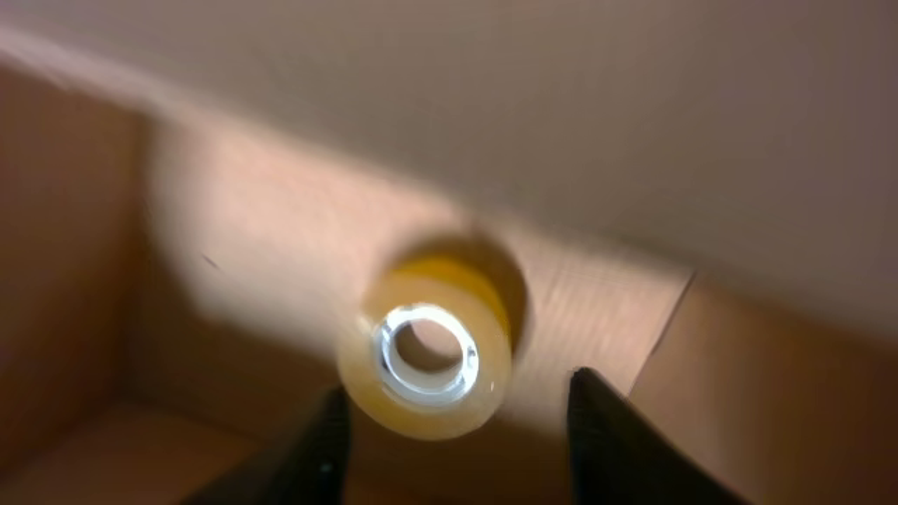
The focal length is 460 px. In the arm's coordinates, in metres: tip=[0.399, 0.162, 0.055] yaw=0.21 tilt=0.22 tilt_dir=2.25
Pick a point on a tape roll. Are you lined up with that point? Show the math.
Tape roll: pixel (431, 406)
Going straight down, the gripper lands at: (460, 327)
Gap right in the image ≈ -0.009 m
Gap up in the image ≈ -0.028 m
Image right, in the arm's axes = (cos(yaw), sin(yaw)) = (cos(0.21), sin(0.21)) = (0.978, 0.208)
Image up, in the arm's axes = (-sin(yaw), cos(yaw)) = (-0.208, 0.978)
Move = gap right × image right + gap up × image up = -0.009 × (0.978, 0.208) + (-0.028) × (-0.208, 0.978) = (-0.003, -0.029) m
Target = tip + move = (0.399, 0.162) + (-0.003, -0.029) = (0.396, 0.133) m
Length of the move = √((-0.003)² + (-0.029)²) = 0.029 m
Lined up (within 0.02 m)? 0.029 ≥ 0.02, so no
